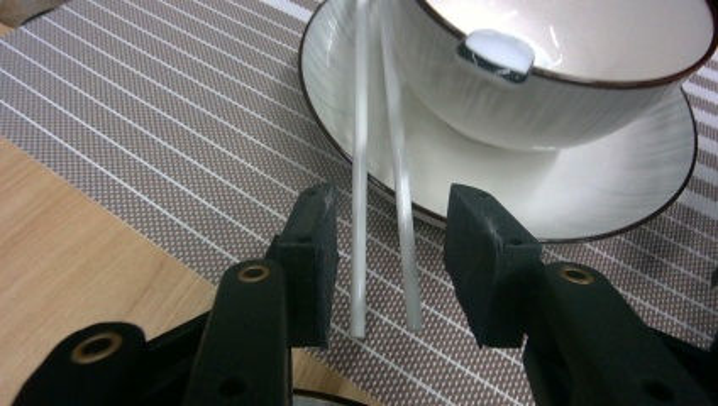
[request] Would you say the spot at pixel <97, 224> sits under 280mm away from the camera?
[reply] yes
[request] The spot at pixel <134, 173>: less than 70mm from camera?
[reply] no
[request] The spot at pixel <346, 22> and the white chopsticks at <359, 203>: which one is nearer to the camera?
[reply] white chopsticks at <359, 203>
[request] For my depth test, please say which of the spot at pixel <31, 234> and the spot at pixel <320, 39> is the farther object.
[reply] spot at pixel <320, 39>
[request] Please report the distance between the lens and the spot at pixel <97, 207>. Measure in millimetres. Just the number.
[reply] 152
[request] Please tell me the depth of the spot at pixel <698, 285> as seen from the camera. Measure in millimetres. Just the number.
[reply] 156
